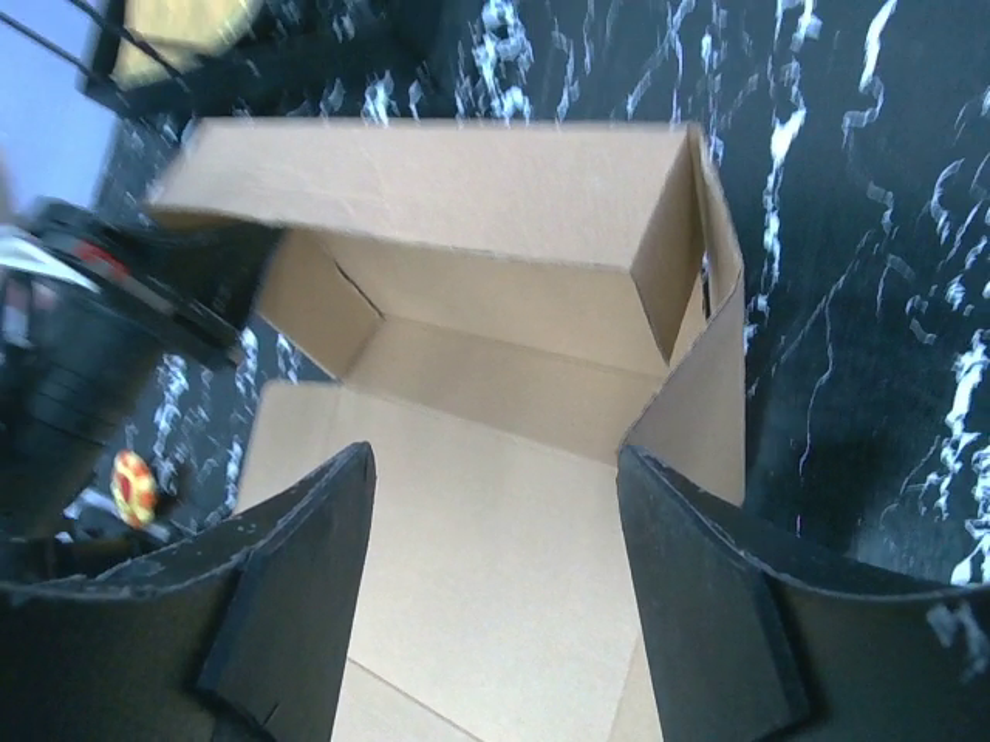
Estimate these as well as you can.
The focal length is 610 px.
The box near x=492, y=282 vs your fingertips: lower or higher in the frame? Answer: higher
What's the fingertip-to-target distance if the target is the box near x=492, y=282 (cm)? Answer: approx 19.3 cm
